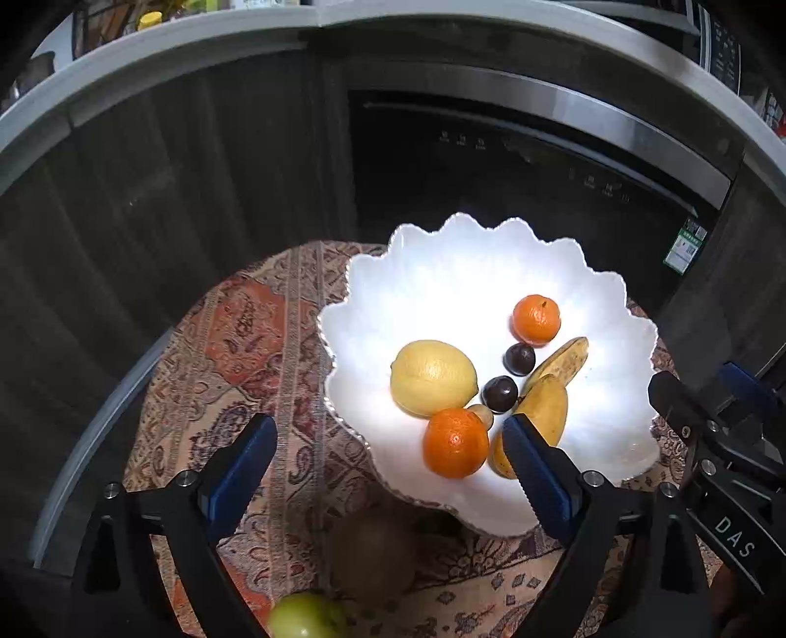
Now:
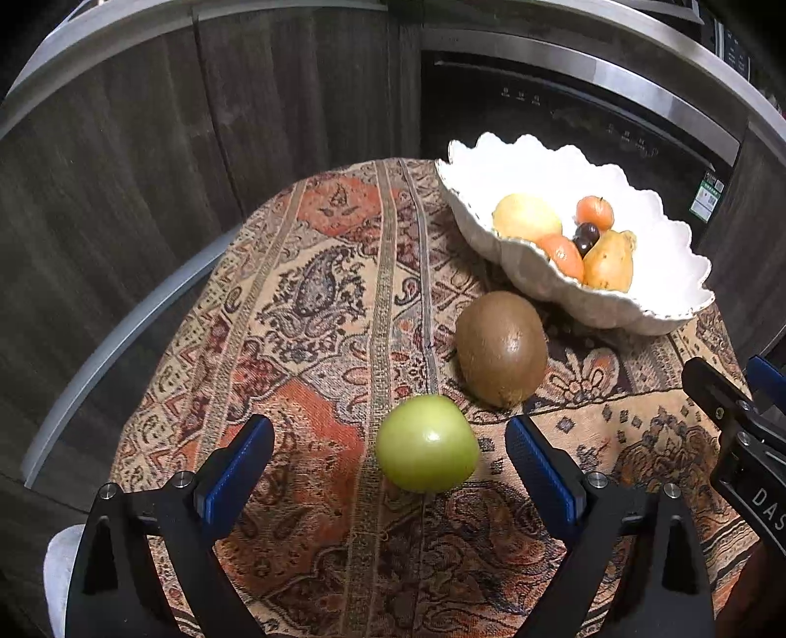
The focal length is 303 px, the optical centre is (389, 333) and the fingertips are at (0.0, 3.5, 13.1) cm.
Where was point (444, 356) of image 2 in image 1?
[331, 539]
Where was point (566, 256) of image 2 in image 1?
[461, 446]
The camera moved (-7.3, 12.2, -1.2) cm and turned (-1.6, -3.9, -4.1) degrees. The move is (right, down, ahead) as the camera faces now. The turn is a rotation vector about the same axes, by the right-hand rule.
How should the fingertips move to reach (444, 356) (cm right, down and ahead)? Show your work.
Match in image 1: (331, 539)
Lens distortion: too large to triangulate
Estimated depth ≈ 19.1 cm
Right of the camera = (x - centre x) × depth / focal length = (444 - 389) × 19.1 / 303 = 3.5 cm
Down from the camera = (y - centre y) × depth / focal length = (356 - 333) × 19.1 / 303 = 1.4 cm
From the fingertips = (right, down, depth) - fingertips = (3.5, 1.4, 19.1) - (0.0, 3.5, 13.1) = (3.5, -2.1, 6.0) cm
Is that point where the fingertips would close? no
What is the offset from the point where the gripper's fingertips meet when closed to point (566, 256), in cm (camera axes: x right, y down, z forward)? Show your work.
Match in image 1: (461, 446)
Lens distortion: too large to triangulate
Estimated depth ≈ 18.1 cm
Right of the camera ≈ 12.4 cm
Down from the camera ≈ -5.4 cm
From the fingertips = (right, down, depth) - fingertips = (12.4, -5.4, 18.1) - (0.0, 3.5, 13.1) = (12.4, -8.9, 5.0) cm
Is that point where the fingertips would close? no
